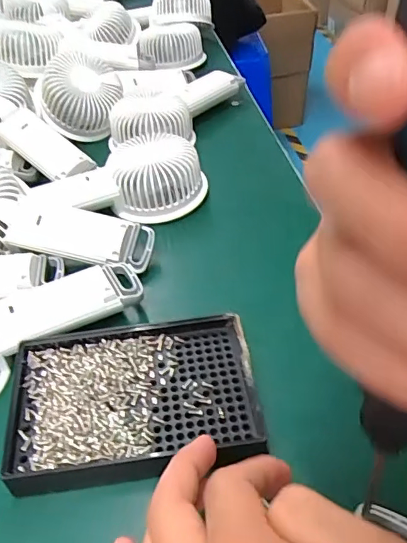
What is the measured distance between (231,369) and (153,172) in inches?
7.45

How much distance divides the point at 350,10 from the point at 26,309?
2503mm

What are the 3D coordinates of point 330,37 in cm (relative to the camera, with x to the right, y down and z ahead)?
(59.7, -110.1, 231.5)

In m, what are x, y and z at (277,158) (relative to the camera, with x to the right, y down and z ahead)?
(0.071, -0.109, 0.468)

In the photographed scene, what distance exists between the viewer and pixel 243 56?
133.1 cm

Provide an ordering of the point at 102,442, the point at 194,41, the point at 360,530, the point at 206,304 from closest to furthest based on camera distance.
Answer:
the point at 360,530, the point at 102,442, the point at 206,304, the point at 194,41

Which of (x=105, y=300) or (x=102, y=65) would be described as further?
(x=102, y=65)

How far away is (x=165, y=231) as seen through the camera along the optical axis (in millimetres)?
401

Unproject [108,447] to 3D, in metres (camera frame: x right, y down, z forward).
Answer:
(-0.050, 0.092, 0.240)

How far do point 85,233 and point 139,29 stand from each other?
1.348ft

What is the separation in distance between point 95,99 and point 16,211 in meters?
0.187

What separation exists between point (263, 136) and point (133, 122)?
0.136 meters

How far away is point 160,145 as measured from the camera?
413 millimetres

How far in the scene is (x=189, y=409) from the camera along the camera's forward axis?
26.2 centimetres

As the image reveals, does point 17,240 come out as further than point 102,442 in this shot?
Yes

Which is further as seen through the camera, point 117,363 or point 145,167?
point 145,167

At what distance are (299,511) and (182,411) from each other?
127mm

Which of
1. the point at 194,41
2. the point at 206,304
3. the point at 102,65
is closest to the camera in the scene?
the point at 206,304

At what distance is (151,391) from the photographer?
0.886 feet

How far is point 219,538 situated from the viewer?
142 mm

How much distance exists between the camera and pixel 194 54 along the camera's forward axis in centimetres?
61.5

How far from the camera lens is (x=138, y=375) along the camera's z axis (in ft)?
0.909

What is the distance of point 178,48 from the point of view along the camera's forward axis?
1.983 feet
